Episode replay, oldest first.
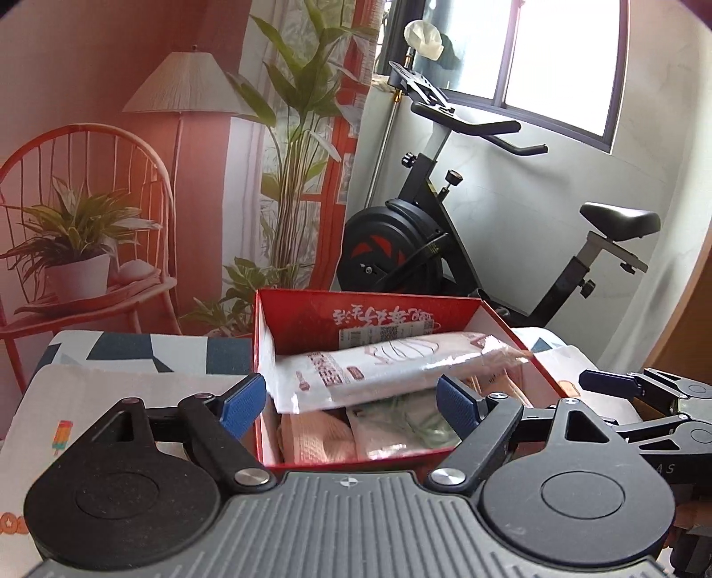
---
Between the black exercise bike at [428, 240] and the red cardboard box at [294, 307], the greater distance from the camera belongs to the black exercise bike.
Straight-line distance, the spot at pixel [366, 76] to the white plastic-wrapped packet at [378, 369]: 31 in.
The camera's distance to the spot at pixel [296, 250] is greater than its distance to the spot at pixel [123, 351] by 19 in.
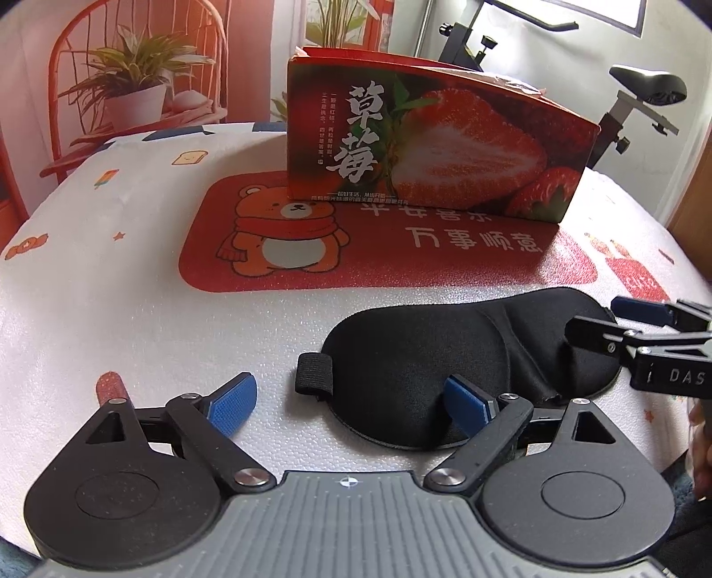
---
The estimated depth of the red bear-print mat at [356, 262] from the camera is 9 in.
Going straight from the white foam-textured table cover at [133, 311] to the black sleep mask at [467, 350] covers 8 in.
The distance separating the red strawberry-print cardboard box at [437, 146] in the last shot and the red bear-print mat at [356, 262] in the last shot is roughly 5 in.
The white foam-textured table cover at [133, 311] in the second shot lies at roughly 7 in from the camera.
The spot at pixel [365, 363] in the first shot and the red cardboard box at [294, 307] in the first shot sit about 5 in from each other.
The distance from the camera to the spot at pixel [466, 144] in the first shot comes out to 45 in.
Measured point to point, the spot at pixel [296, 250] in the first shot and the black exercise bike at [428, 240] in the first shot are 18 in apart.
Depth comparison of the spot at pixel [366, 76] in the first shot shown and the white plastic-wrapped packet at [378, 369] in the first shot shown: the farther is the spot at pixel [366, 76] in the first shot shown.
